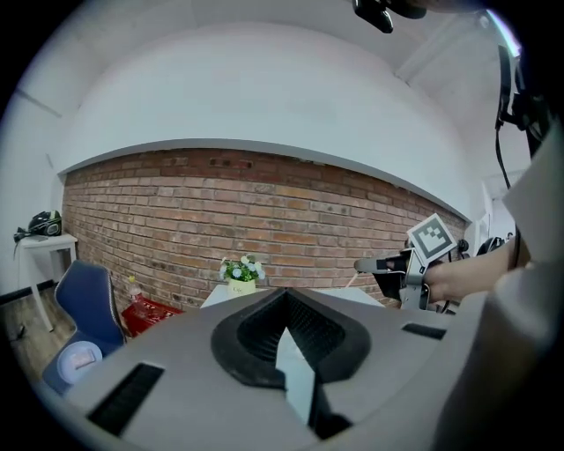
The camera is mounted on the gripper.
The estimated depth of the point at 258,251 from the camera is 63.5 centimetres.
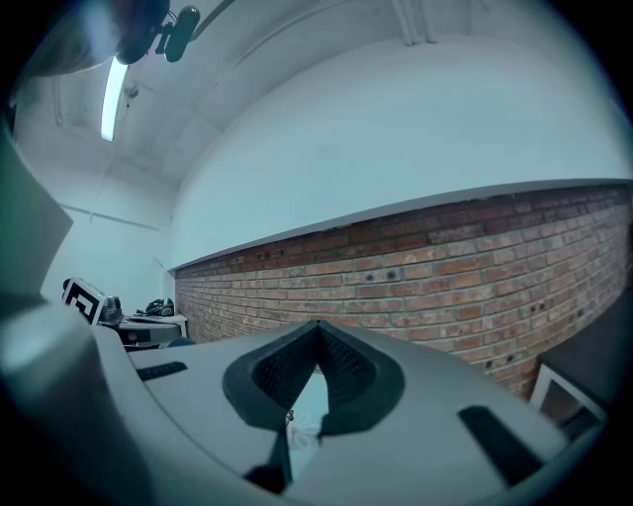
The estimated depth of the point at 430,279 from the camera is 45.6 centimetres.
